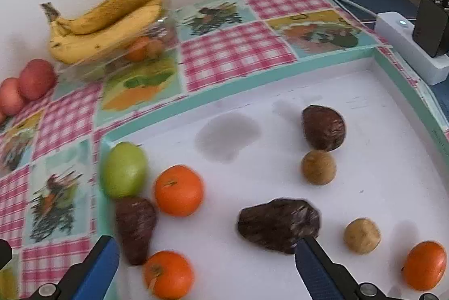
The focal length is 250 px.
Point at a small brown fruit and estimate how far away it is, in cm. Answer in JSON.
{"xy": [363, 236], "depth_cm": 13.1}
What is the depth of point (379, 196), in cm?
15.6
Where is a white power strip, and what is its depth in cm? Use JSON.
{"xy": [396, 29], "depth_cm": 19.9}
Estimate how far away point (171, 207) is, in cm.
17.6
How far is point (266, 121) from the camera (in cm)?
21.3
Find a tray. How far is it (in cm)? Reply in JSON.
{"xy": [239, 133], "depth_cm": 21.5}
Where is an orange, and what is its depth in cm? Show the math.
Pixel: (178, 188)
Edge pixels: (167, 213), (190, 168)
Size in pixels = √((190 − 167)² + (213 − 168)²) = 51 px
Real size ≈ 3.7 cm
Depth = focal length × real size ÷ size in pixels = 250 × 3.7 ÷ 51 = 18.1 cm
